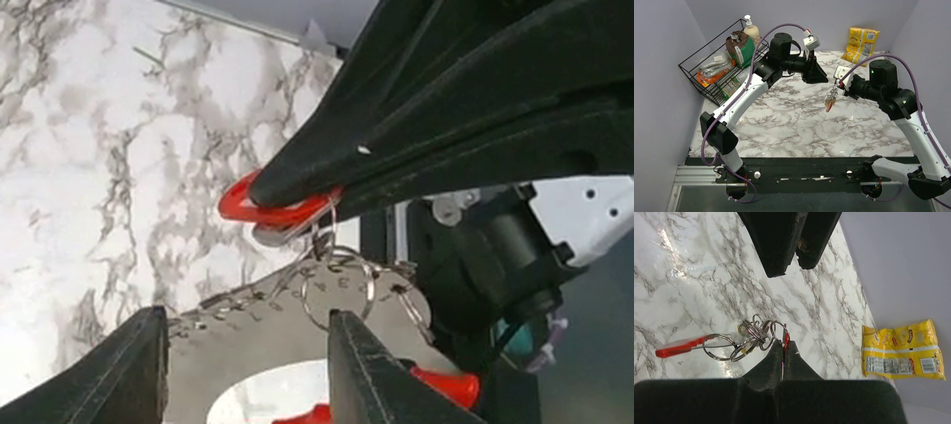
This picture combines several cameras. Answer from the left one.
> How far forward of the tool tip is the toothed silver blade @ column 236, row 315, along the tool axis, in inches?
1.0
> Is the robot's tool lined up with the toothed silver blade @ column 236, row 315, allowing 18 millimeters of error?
nope
